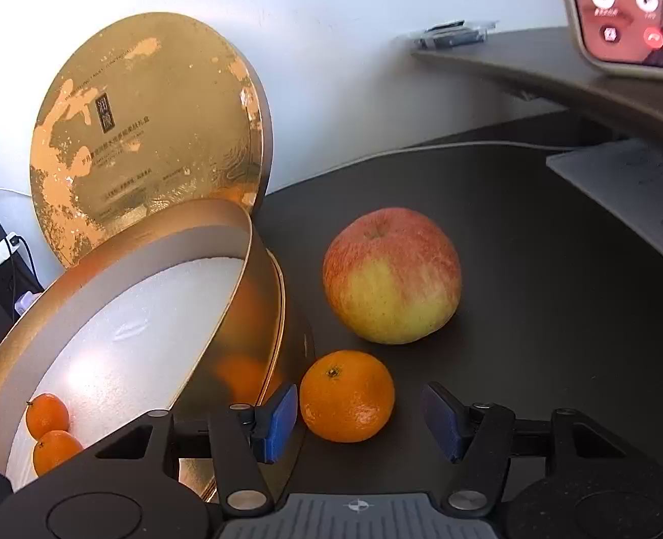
* **Euclidean the large red-and-yellow apple @ (392, 275)–pixel (506, 78):** 0.138 metres
* **the large red-and-yellow apple @ (392, 275) range from camera:** 0.181 metres
* **farther one between pixel (569, 232) and pixel (417, 233):** Pixel (569, 232)
* **depth to pixel (273, 312):** 0.191 metres
* **camera-to-dark desk @ (533, 247) distance:** 0.236 metres
